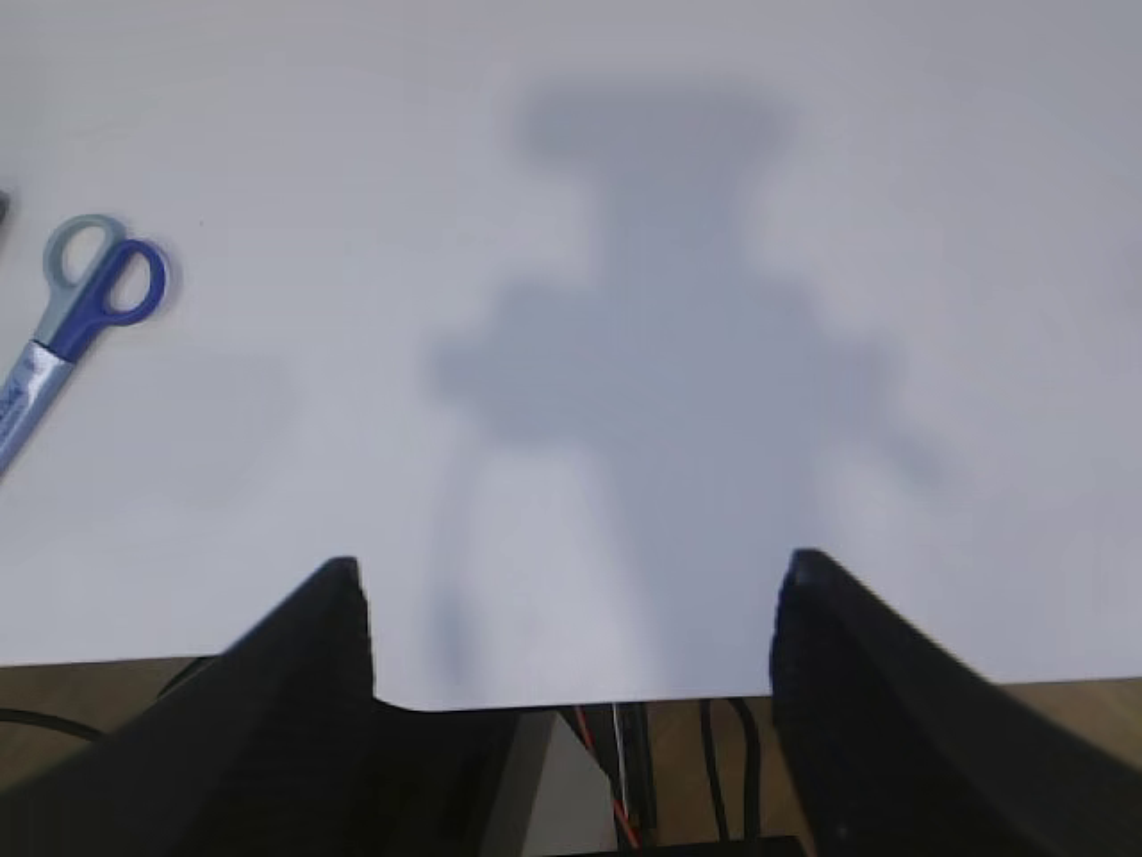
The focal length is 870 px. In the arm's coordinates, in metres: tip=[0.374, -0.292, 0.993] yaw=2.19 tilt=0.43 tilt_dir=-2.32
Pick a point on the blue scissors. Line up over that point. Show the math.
Blue scissors: pixel (74, 324)
Going straight down, the gripper lands at: (606, 460)
Offset right in the picture ≈ -0.206 m
Offset up in the picture ≈ 0.052 m
Picture right, in the arm's axes = (cos(yaw), sin(yaw)) = (cos(2.19), sin(2.19)) = (-0.580, 0.814)
Picture up, in the arm's axes = (-sin(yaw), cos(yaw)) = (-0.814, -0.580)
Move = offset right × picture right + offset up × picture up = -0.206 × (-0.580, 0.814) + 0.052 × (-0.814, -0.580) = (0.077, -0.198) m
New position = tip + move = (0.374, -0.292) + (0.077, -0.198) = (0.451, -0.490) m
Distance to move = √(0.077² + (-0.198)²) = 0.212 m
Lined up to begin with (within 0.02 m)? 0.212 ≥ 0.02, so no
